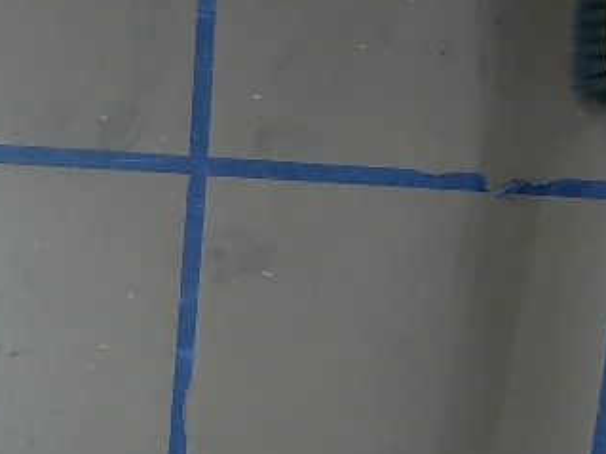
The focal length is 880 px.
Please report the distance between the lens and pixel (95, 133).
17.7 in

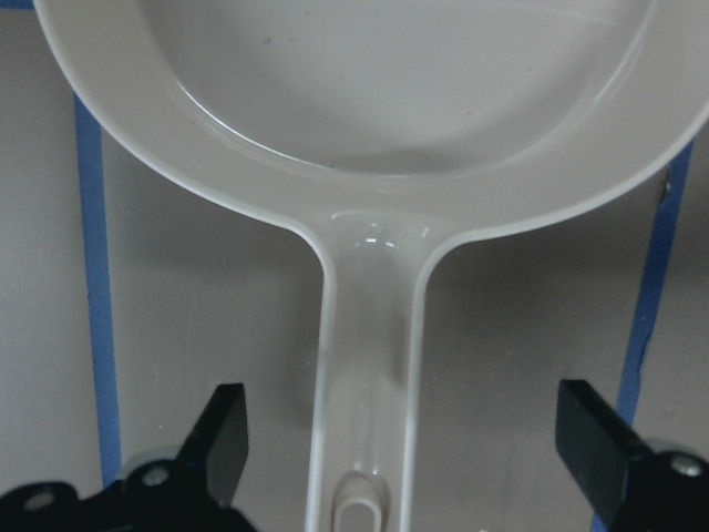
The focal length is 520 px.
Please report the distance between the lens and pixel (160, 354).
9.0 in

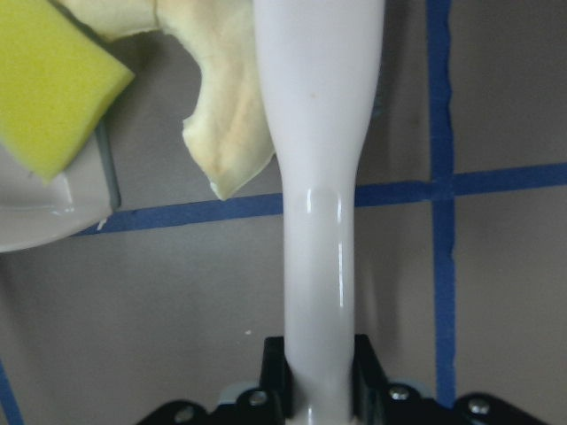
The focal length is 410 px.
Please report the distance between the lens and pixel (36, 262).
8.0 in

